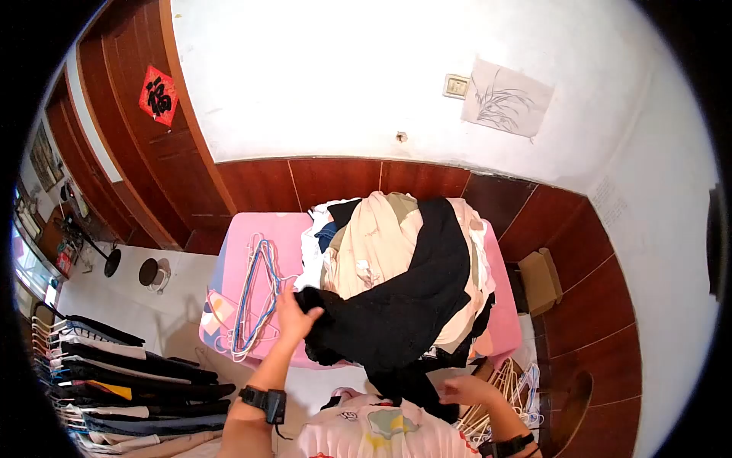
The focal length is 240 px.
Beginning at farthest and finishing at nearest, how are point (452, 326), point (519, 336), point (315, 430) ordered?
point (519, 336) > point (452, 326) > point (315, 430)

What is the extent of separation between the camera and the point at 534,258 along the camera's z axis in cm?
143.2

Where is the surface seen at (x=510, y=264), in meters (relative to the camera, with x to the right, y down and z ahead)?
(1.104, 0.168, 1.566)

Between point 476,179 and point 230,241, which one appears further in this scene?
point 476,179

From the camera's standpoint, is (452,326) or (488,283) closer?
(452,326)

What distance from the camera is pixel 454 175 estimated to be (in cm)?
96.8

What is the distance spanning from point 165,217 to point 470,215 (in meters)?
2.366

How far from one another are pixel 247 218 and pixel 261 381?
0.809m

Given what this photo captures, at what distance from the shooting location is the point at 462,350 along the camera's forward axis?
598 mm

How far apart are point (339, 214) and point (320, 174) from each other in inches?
12.78

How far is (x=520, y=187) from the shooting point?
0.958m

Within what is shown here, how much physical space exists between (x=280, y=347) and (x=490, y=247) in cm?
85.1

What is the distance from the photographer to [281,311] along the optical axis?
0.474m

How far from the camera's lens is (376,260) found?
0.613 metres

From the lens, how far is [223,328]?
0.670 m

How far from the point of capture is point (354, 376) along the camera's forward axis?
142.1cm

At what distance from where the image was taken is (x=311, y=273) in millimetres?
724

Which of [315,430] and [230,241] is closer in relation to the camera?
[315,430]

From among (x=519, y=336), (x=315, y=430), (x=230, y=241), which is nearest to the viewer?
(x=315, y=430)

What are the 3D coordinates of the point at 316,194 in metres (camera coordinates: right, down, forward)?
(-0.249, -0.233, 1.090)

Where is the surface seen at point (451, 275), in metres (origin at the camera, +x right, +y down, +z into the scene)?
(0.216, 0.083, 0.582)

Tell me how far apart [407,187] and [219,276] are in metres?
0.896

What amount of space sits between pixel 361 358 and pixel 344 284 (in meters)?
0.199
